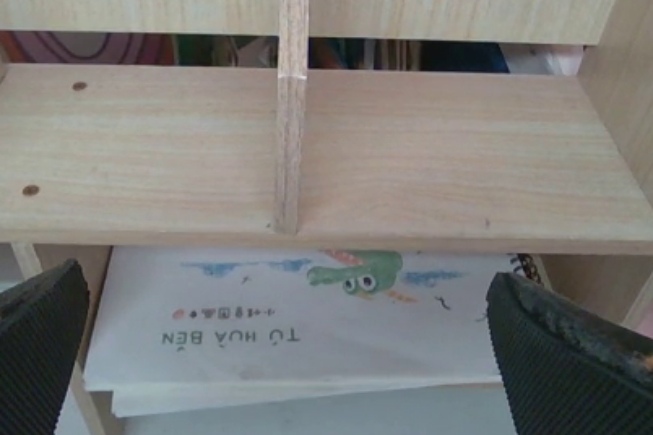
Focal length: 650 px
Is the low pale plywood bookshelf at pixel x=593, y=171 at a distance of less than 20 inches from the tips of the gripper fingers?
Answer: yes
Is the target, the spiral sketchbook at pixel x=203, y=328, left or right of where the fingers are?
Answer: left
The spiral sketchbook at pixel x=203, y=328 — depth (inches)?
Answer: 15.8 inches
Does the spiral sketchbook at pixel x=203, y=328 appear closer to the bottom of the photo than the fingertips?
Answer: yes
